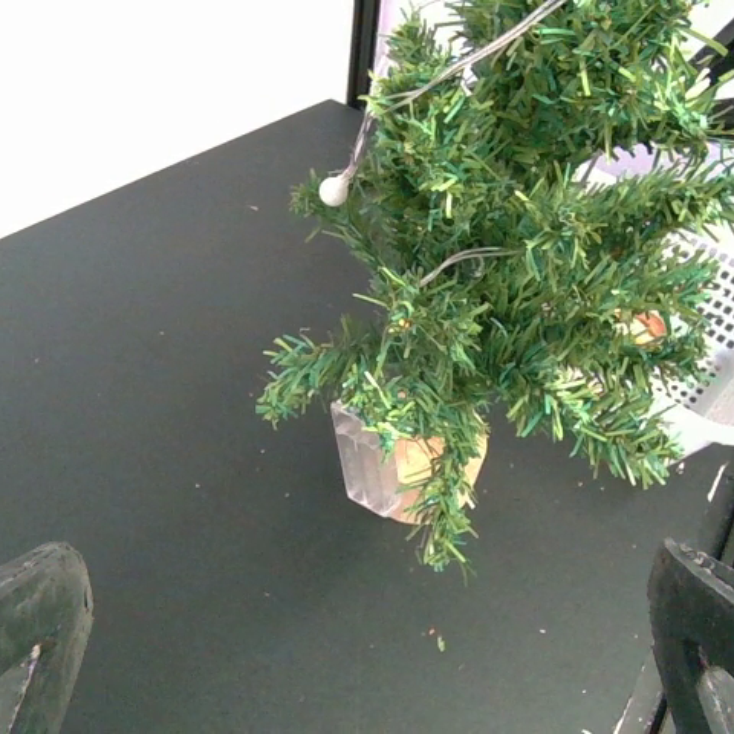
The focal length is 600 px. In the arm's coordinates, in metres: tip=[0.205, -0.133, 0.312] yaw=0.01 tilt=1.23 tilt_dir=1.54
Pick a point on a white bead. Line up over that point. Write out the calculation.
White bead: at (334, 187)
Spot straight below the gripper: below the image
Gap right in the image ~ -0.014 m
Gap up in the image ~ 0.255 m
Image right, in the arm's axes = (cos(yaw), sin(yaw)) = (cos(0.01), sin(0.01)) = (1.000, 0.010)
Image up, in the arm's axes = (-sin(yaw), cos(yaw)) = (-0.010, 1.000)
Move = gap right * image right + gap up * image up = -0.014 * (1.000, 0.010) + 0.255 * (-0.010, 1.000) = (-0.017, 0.255) m
New position = tip + move = (0.205, -0.133) + (-0.017, 0.255) = (0.188, 0.122) m
Distance to move = sqrt((-0.017)**2 + 0.255**2) = 0.256 m
Already lined up (within 0.02 m)? 0.256 >= 0.02, so no
